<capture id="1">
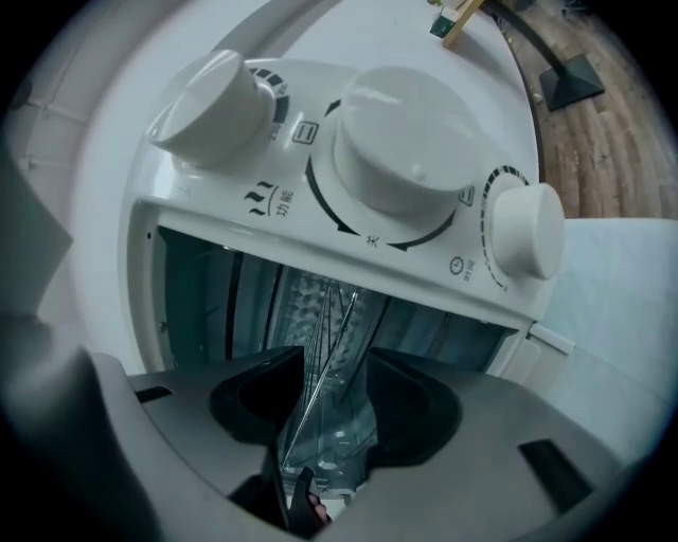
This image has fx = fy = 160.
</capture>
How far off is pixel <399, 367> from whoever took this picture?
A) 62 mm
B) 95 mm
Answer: A
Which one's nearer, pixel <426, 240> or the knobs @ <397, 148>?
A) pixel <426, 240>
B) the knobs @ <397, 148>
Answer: B
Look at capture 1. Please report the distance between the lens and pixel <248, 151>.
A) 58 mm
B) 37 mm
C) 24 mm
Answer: B
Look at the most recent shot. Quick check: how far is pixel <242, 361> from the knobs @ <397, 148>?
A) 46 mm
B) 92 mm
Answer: B
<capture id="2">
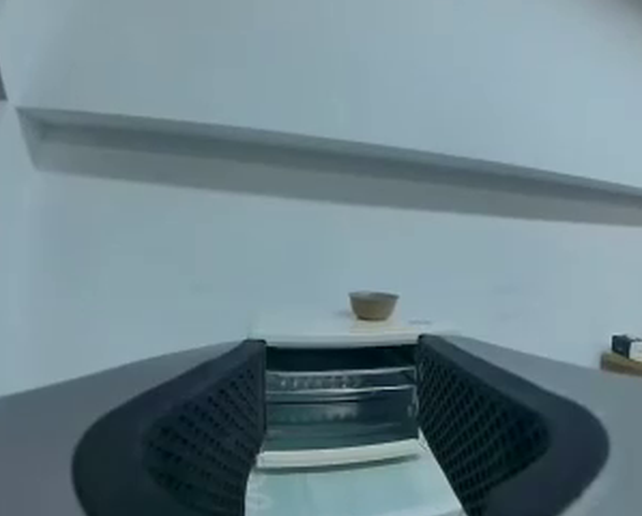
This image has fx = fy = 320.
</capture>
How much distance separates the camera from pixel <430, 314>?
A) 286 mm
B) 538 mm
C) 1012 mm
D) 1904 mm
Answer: C
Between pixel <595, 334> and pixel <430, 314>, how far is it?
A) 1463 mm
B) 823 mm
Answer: B
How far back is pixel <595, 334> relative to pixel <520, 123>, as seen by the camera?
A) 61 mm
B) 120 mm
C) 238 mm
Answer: C
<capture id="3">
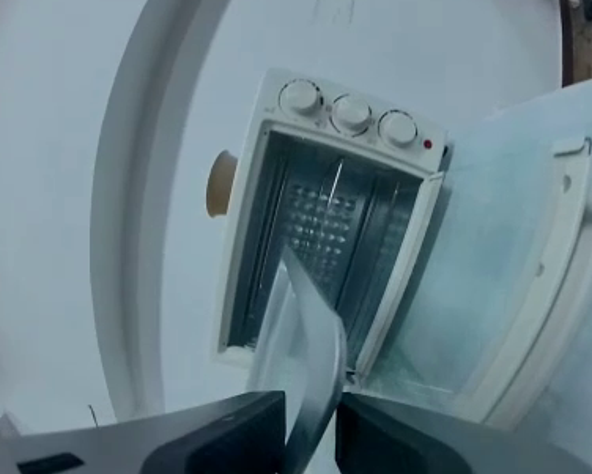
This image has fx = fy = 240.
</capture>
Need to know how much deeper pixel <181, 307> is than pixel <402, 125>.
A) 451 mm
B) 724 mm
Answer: A
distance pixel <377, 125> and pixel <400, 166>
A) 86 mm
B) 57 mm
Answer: B
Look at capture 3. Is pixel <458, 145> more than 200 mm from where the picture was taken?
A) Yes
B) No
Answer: A
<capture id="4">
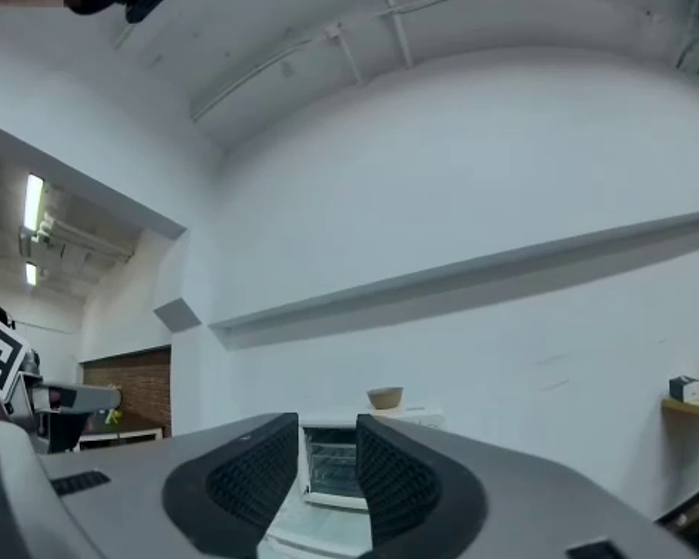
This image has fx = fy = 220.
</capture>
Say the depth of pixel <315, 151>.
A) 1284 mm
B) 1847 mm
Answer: A
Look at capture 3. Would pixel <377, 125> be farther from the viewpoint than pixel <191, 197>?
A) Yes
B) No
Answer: B
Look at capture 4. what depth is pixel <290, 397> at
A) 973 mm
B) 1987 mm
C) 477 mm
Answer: A
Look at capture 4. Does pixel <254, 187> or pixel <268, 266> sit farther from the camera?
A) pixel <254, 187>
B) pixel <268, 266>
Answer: A
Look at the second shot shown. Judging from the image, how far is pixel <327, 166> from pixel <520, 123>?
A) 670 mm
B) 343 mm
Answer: A
